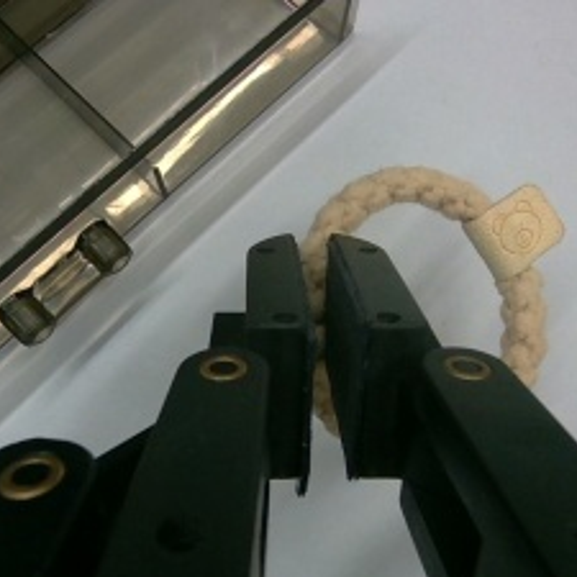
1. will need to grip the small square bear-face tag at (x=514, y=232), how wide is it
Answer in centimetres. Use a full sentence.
The physical width of the small square bear-face tag at (x=514, y=232) comes out to 1.6 cm.
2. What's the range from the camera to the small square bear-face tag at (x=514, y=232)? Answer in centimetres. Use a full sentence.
The small square bear-face tag at (x=514, y=232) lies at roughly 10.6 cm from the camera.
